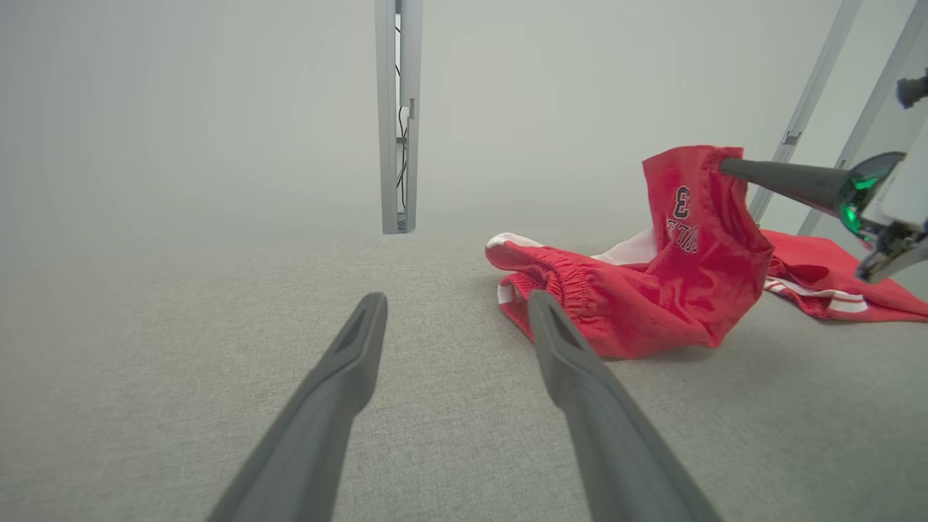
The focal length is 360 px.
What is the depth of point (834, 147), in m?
0.839
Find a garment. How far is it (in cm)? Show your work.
Location: (655, 296)
Endpoints: (502, 309), (757, 228)
Size in the image = √((757 − 502)² + (309 − 228)²) = 268 px
Physical size ≈ 19.1 cm
Depth = focal length × physical size ÷ size in the image = 360 × 19.1 ÷ 268 = 25.7 cm
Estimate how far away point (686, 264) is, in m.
0.270
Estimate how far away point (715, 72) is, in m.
0.760
